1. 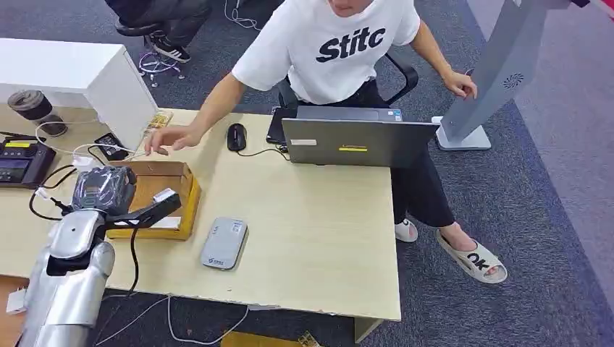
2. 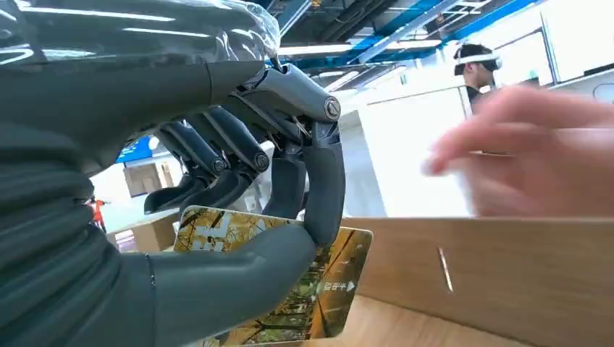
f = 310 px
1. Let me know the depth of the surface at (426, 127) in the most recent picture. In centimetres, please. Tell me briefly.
The surface at (426, 127) in the most recent picture sits about 41.2 cm away.
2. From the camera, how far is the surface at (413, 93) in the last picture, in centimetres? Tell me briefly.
40.4 cm or so.
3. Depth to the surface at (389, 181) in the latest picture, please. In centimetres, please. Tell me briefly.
It's roughly 37.8 cm from the lens.
